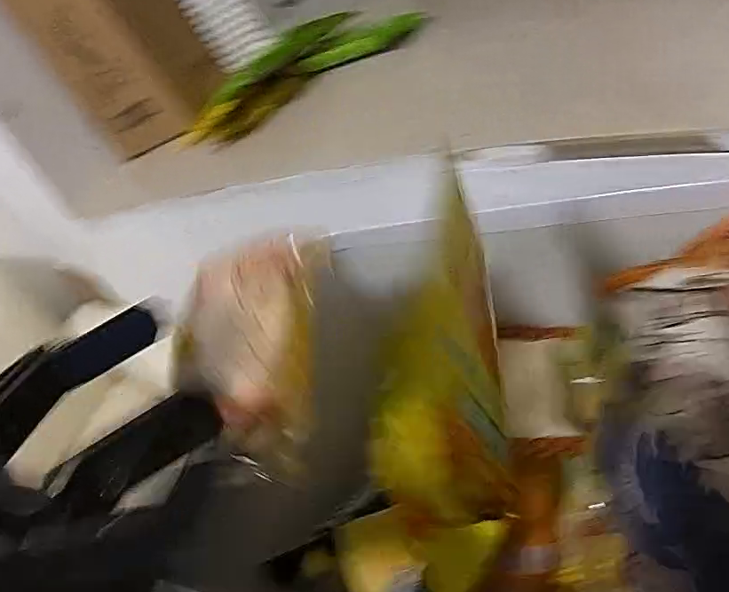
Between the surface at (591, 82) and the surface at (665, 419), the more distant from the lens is the surface at (591, 82).
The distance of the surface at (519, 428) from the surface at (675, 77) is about twenty centimetres.
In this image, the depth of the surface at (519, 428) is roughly twenty-seven centimetres.
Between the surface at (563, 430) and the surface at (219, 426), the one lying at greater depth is the surface at (563, 430).
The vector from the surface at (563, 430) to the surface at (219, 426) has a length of eighteen centimetres.
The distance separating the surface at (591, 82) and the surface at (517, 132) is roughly six centimetres.
